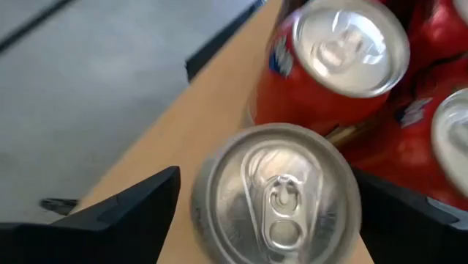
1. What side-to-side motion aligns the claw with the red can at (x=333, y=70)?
Should be 0.030 m right.
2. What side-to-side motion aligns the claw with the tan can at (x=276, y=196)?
Should be 0.004 m right.
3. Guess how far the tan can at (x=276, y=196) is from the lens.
Approximately 0.080 m.
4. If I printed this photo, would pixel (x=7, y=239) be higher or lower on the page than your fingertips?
In the photo, pixel (x=7, y=239) appears lower than the fingertips.
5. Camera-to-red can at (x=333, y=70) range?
0.099 m or so.
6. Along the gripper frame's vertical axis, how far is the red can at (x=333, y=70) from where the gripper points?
Shift 0.047 m up to line up.
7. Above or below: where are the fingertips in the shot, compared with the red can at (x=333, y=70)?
The fingertips appear below the red can at (x=333, y=70) in the shot.
